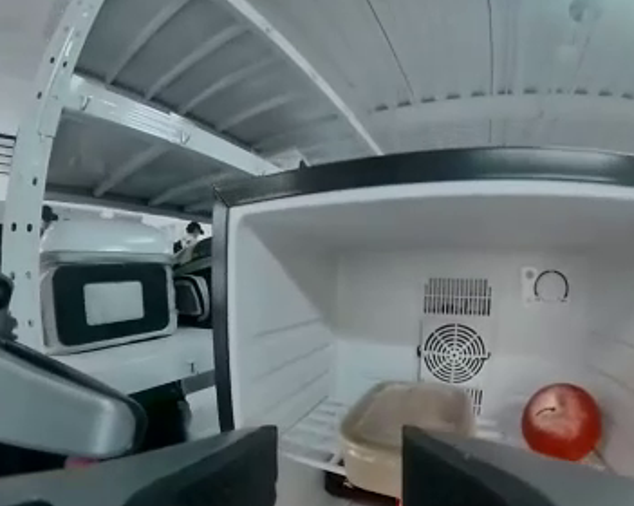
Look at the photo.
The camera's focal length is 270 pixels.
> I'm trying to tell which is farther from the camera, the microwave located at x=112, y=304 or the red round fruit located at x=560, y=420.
the microwave
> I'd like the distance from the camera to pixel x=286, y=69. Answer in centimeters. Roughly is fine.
84 cm
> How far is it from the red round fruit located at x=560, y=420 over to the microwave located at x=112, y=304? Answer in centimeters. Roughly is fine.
69 cm
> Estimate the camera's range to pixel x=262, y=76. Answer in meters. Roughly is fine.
0.89 m
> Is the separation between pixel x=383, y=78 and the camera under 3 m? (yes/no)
yes
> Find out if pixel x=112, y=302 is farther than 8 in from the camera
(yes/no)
yes
